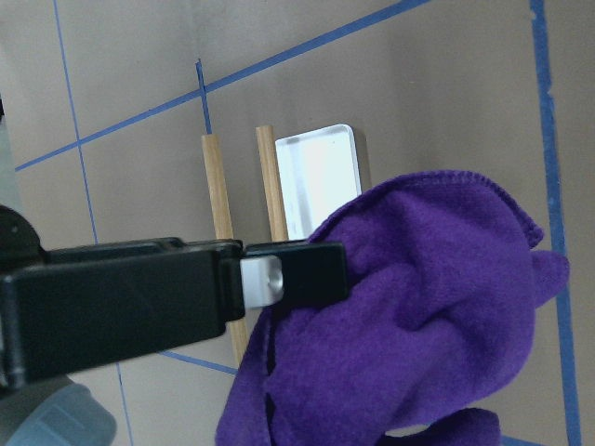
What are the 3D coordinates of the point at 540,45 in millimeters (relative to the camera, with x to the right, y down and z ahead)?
(181, -132, 321)

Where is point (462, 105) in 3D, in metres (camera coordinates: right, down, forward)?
(0.139, -0.099, 0.365)

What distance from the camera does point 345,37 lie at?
0.429 m

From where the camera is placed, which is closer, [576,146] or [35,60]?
[576,146]

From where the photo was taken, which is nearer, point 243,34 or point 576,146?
point 576,146

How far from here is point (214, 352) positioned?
0.666 m

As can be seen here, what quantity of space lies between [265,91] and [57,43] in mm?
589

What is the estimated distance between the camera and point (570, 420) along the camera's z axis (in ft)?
1.143

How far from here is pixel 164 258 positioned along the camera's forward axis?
12.7 centimetres

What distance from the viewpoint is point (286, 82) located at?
0.487 metres

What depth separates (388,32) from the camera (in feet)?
1.308

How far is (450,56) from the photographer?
0.365 meters

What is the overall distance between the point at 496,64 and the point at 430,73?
0.055 m

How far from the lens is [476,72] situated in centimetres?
35.4

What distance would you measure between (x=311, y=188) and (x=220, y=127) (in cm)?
17.2

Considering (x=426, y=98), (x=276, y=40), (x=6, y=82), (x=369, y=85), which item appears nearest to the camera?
(x=426, y=98)

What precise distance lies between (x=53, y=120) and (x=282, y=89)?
66.1cm

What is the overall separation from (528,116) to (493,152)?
0.123 feet

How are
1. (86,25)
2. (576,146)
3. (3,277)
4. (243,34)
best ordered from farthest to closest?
(86,25)
(243,34)
(576,146)
(3,277)

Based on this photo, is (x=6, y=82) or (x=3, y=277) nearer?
(x=3, y=277)

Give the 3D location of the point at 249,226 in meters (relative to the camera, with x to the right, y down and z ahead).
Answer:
(-0.065, 0.006, 0.567)

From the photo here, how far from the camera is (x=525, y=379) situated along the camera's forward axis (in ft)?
1.203

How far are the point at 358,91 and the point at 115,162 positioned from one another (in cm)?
51.8
